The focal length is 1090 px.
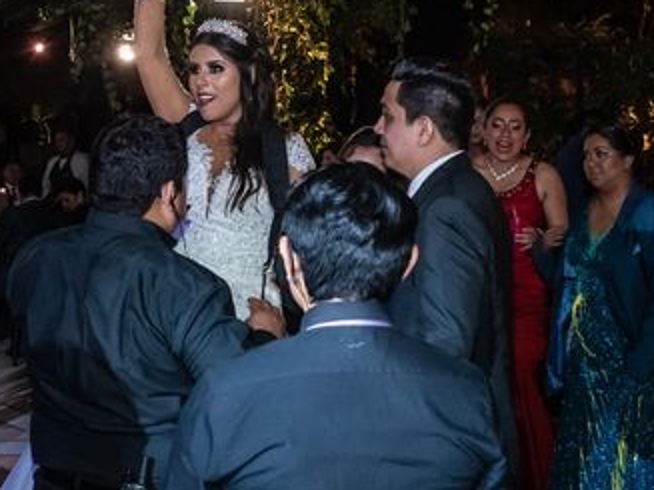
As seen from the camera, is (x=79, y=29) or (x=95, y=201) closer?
(x=95, y=201)

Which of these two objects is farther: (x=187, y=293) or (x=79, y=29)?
(x=79, y=29)

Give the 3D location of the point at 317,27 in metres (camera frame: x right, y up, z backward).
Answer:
(-0.08, 1.82, -9.01)

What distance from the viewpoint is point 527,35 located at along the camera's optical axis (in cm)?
1303

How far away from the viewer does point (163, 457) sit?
2823mm

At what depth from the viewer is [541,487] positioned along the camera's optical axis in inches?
216

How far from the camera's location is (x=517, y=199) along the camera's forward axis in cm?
582

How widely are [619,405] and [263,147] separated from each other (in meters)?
2.10

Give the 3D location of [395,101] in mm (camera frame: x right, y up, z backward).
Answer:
(221, 470, -3558)

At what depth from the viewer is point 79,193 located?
29.9 ft

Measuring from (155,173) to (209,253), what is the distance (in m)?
0.88

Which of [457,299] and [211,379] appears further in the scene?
[457,299]

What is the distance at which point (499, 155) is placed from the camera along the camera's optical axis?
233 inches

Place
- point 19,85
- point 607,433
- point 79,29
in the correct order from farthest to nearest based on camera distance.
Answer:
point 19,85
point 79,29
point 607,433

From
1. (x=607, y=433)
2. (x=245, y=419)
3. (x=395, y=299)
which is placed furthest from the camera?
(x=607, y=433)

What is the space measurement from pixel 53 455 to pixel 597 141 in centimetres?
310

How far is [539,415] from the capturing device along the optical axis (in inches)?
218

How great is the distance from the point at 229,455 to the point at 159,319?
789 mm

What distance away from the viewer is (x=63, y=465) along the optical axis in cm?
289

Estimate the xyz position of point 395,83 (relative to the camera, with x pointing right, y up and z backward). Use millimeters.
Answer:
(222, 531, -3568)

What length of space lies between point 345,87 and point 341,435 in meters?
9.22

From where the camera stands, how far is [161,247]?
2783 millimetres

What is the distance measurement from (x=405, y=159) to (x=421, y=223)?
0.38 metres
